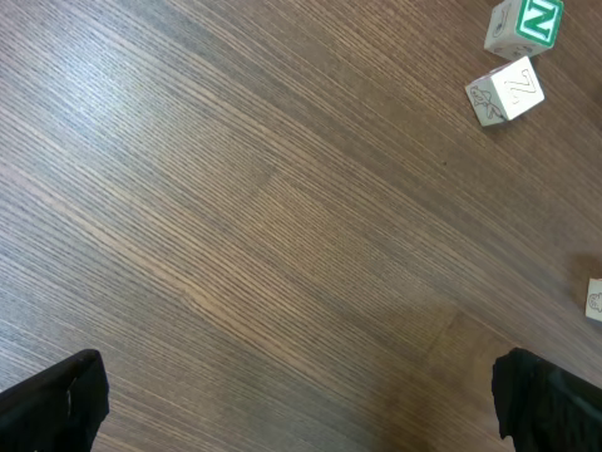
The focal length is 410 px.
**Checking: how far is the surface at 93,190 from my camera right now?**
About 23.6 centimetres

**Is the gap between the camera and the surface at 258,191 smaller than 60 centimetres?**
Yes

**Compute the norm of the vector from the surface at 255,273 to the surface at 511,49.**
About 22.1 centimetres

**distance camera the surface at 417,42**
About 26.6 centimetres

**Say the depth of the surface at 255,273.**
About 25.8 centimetres

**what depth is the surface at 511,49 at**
About 26.3 centimetres

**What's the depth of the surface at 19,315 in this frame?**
About 23.4 centimetres

